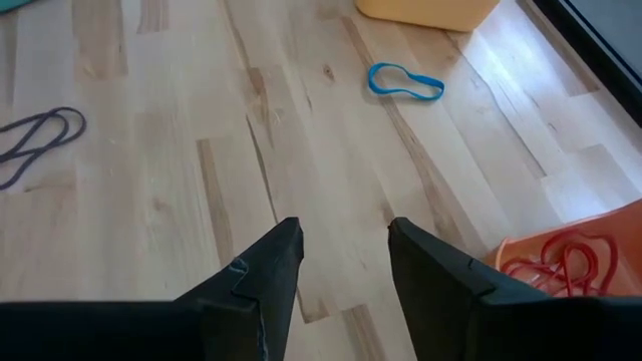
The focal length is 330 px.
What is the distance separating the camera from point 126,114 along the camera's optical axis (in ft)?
0.862

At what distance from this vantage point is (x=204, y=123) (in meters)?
0.266

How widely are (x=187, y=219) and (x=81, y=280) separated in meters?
0.073

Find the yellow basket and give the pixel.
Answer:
[426,10]

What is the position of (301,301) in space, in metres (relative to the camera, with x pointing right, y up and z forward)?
(-0.012, -0.081, 0.215)

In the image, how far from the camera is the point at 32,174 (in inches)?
9.20

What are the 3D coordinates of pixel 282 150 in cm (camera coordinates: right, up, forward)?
(-3.0, 2.2, 26.3)

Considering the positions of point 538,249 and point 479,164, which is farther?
point 479,164

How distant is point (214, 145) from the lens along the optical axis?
0.259 m

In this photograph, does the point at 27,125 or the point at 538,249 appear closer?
the point at 538,249

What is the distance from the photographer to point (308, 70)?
0.302m

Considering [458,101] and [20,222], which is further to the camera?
[458,101]

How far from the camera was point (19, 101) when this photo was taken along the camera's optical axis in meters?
0.258

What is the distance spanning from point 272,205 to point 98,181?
128 mm

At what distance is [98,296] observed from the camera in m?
0.205

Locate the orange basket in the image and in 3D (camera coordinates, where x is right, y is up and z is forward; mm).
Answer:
[562, 263], at (171, -60, 227)

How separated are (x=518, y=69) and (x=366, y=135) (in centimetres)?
18.7

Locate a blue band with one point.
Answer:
[403, 82]

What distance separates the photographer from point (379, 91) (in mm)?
294

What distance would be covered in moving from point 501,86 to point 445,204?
0.149m
